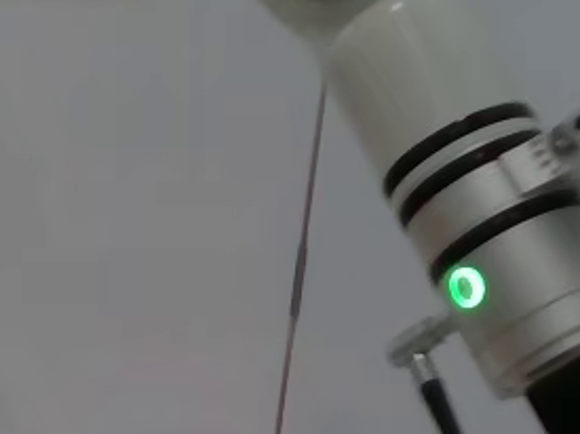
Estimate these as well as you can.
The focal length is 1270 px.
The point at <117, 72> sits 713 mm from the camera.
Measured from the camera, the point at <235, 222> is 726 mm away.
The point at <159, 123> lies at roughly 718 mm from the camera.
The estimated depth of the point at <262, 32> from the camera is 722 mm.
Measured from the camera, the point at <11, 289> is 713 mm away.
